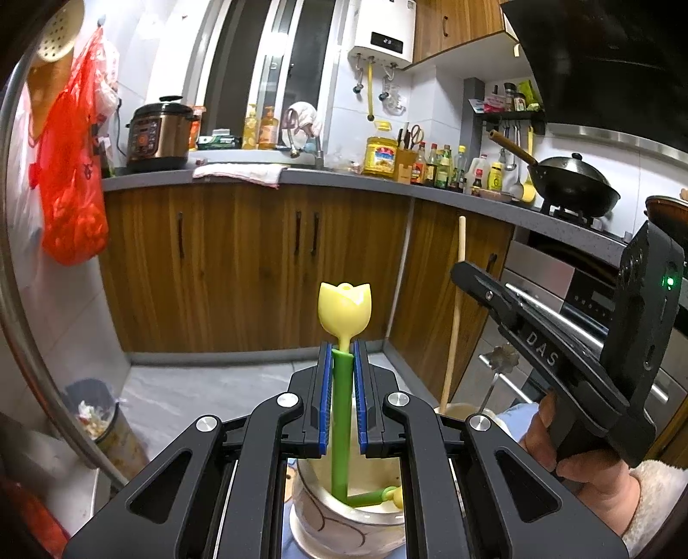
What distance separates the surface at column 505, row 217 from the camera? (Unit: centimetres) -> The z-distance from the camera to the surface at column 505, row 217 is 56 cm.
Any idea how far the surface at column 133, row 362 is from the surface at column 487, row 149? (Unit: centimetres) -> In the real scene, the surface at column 133, row 362 and the surface at column 487, row 149 are separated by 206 cm, point to point.
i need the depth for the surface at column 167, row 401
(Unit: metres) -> From where the picture was taken, the surface at column 167, row 401 is about 0.77 m away.
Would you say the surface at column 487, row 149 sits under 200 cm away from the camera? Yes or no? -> Yes
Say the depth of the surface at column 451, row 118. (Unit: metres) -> The estimated depth of the surface at column 451, row 118 from the camera is 1.18 m.
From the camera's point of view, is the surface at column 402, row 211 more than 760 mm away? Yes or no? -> Yes
